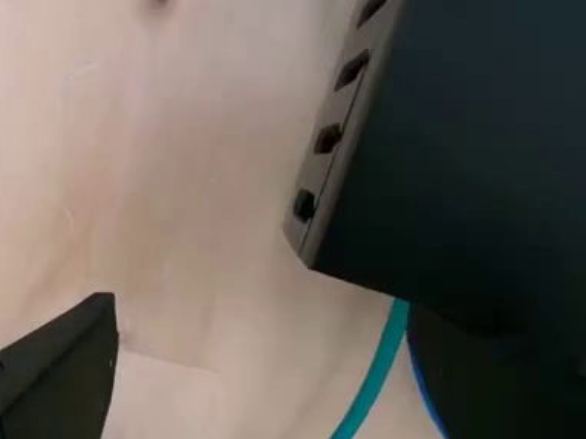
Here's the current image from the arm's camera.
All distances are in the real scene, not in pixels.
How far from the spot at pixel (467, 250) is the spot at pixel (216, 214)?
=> approx 6.5 cm
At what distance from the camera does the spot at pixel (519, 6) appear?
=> Its depth is about 8.5 cm.
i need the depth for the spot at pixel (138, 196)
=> It's about 12.8 cm away.
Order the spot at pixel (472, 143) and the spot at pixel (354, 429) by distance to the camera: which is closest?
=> Pretty sure it's the spot at pixel (472, 143).
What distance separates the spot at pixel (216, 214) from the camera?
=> The depth is 13.1 cm.
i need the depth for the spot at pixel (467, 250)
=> That's 8.9 cm.
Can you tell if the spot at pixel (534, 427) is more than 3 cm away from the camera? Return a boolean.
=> true
